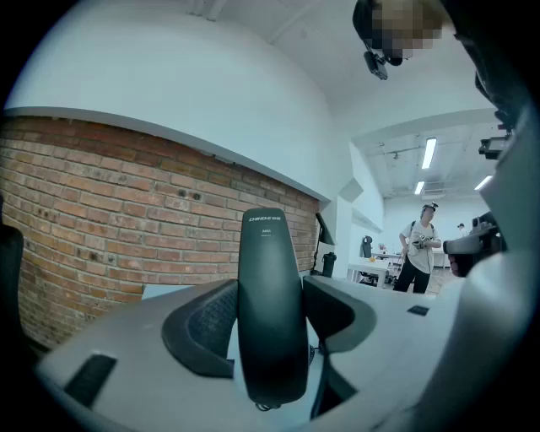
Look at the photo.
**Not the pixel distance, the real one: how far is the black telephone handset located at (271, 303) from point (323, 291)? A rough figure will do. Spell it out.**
Four centimetres.

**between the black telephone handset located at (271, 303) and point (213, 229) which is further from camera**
Point (213, 229).

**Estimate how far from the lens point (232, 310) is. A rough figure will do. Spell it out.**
Eight centimetres.

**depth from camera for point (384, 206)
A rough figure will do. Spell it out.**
Three hundred twenty-four centimetres.

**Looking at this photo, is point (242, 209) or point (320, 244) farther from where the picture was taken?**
Point (320, 244).

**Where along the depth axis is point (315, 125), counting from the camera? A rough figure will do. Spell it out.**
One hundred two centimetres.

